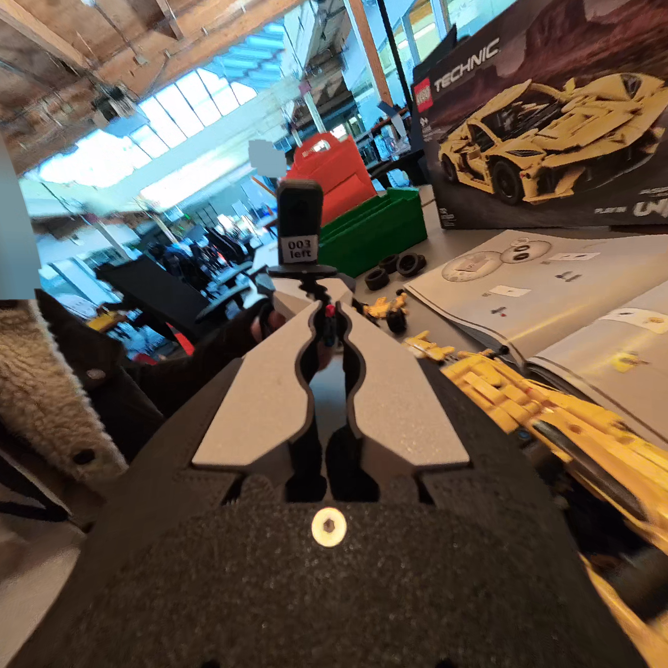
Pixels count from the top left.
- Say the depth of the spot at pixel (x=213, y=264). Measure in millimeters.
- Approx. 4689 millimeters
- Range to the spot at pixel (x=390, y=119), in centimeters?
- Approx. 348.9 centimeters
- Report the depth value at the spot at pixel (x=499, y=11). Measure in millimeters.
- Approx. 3684 millimeters
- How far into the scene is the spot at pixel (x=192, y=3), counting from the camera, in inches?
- Approx. 135.0 inches
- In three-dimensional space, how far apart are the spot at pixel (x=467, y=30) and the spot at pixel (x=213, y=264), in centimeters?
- Approx. 525.9 centimeters
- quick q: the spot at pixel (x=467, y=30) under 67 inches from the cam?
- No
